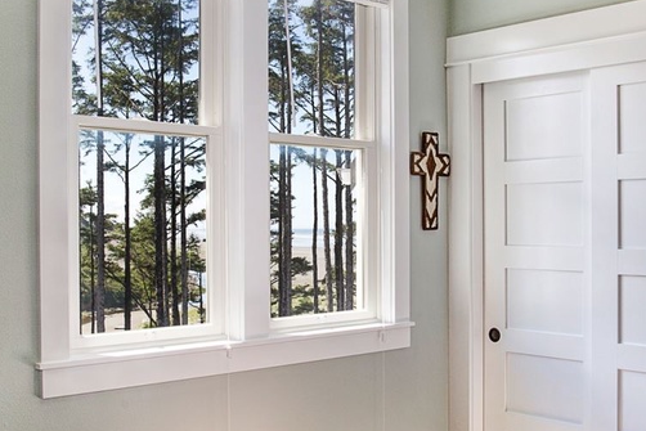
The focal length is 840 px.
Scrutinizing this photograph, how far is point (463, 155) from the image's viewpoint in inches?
149

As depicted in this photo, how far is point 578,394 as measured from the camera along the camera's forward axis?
3.39 meters

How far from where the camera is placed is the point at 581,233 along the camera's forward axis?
3.40 metres

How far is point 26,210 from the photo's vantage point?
102 inches

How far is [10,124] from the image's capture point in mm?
2573

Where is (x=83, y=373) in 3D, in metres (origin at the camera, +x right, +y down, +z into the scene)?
(-0.74, 0.49, 2.65)

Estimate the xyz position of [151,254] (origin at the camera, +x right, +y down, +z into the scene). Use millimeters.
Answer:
(-587, 134, 2936)

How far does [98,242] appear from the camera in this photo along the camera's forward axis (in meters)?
2.82

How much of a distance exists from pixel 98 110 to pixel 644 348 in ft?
7.10

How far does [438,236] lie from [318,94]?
2.88 feet

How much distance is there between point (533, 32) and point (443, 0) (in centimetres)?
53

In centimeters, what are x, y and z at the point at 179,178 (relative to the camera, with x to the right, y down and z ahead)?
(-50, -13, 301)

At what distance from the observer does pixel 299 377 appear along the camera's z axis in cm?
324

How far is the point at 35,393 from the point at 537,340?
2.02 meters

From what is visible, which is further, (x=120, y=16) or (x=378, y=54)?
(x=378, y=54)

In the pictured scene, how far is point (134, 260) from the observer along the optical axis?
2897 millimetres

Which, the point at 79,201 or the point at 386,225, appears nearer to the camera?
the point at 79,201

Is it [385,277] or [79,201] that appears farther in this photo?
[385,277]

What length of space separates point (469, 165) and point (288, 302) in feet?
3.51

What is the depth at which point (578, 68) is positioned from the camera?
337 centimetres

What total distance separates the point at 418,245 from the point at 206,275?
1066mm
